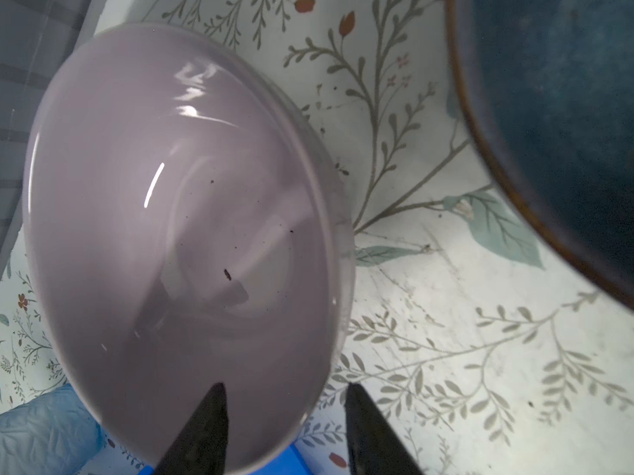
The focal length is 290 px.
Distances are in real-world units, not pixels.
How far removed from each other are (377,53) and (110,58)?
10.4 centimetres

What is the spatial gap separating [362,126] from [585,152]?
0.07m

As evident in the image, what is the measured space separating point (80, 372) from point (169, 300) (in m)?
0.05

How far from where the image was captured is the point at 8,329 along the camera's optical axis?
0.931 ft

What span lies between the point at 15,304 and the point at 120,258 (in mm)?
247

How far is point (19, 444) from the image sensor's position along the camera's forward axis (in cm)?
18.8

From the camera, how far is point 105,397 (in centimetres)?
12.5

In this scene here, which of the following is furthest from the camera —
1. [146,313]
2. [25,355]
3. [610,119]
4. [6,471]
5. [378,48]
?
[25,355]

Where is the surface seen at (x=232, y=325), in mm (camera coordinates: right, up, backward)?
(-47, -45, -155)

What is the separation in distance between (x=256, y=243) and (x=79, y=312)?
0.306ft

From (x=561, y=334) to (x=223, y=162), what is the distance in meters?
0.16

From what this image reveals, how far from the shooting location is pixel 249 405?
0.12 metres

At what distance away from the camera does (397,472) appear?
0.205 ft

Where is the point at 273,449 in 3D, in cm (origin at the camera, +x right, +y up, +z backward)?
(-1.4, -6.0, -8.7)

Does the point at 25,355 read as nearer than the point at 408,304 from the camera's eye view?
No

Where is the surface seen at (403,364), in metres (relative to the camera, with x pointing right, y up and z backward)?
(0.039, -0.055, -0.140)

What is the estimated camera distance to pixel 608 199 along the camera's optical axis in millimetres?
96

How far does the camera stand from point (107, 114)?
11.7 cm

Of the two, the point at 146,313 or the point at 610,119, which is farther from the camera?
the point at 146,313

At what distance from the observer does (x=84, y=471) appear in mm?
265

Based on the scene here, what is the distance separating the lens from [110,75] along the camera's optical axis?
10.3 centimetres

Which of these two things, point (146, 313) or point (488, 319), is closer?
point (488, 319)

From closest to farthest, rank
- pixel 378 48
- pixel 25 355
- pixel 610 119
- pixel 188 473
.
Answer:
pixel 188 473 < pixel 610 119 < pixel 378 48 < pixel 25 355
